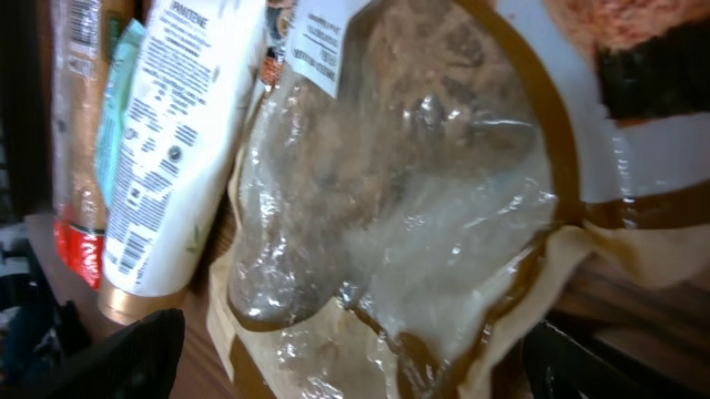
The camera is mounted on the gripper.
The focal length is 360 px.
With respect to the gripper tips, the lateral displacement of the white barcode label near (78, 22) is 7.1 inches to the left.
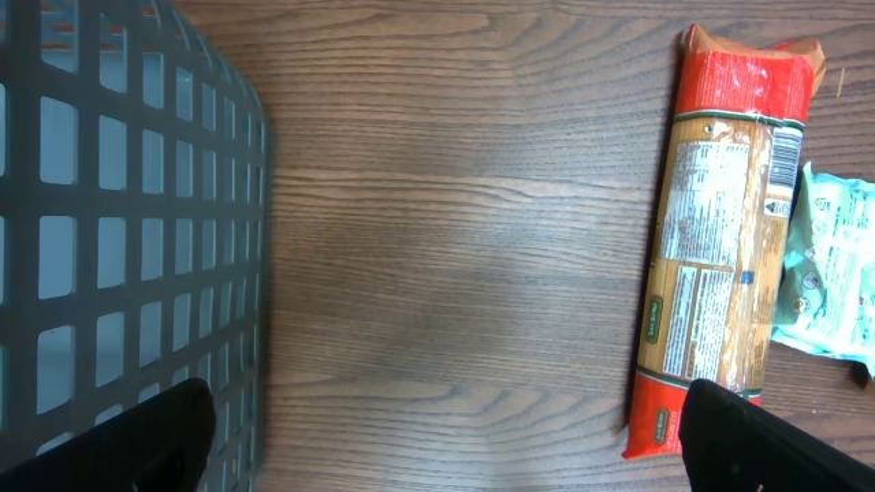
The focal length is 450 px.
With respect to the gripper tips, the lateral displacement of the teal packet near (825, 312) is 10.1 inches to the right.
